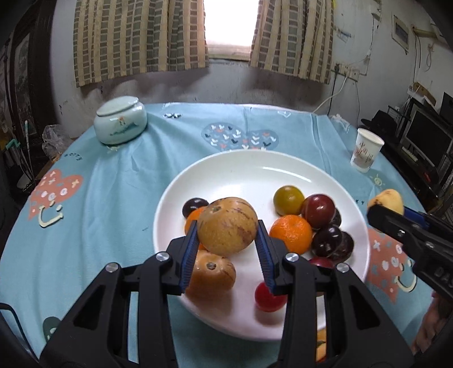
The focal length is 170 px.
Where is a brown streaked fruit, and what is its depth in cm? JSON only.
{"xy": [227, 225], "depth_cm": 10.1}
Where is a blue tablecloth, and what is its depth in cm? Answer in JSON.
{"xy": [113, 198], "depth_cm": 21.8}
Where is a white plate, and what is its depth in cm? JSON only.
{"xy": [254, 167], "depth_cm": 26.6}
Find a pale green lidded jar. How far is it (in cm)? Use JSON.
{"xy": [120, 119], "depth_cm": 30.1}
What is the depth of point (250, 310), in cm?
12.3
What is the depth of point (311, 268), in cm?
6.7
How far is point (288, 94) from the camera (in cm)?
91.1
